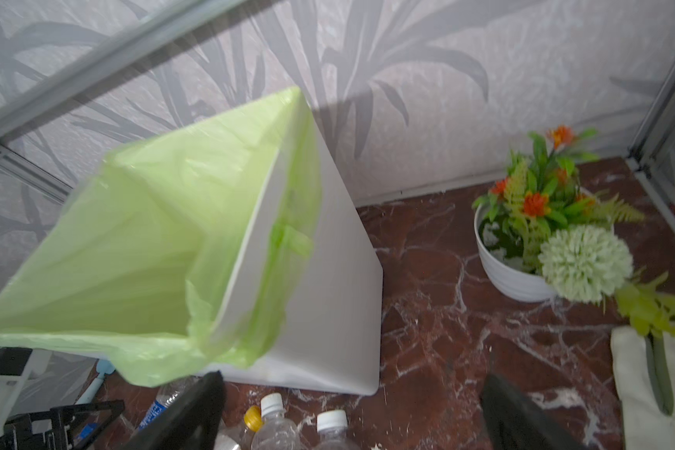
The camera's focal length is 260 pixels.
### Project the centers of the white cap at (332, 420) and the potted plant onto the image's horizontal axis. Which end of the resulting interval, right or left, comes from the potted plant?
right

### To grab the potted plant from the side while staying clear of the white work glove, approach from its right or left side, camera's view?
left

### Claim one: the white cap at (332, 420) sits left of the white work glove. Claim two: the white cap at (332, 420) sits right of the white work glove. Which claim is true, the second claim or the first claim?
the first claim

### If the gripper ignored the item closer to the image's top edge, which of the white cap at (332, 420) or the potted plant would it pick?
the white cap

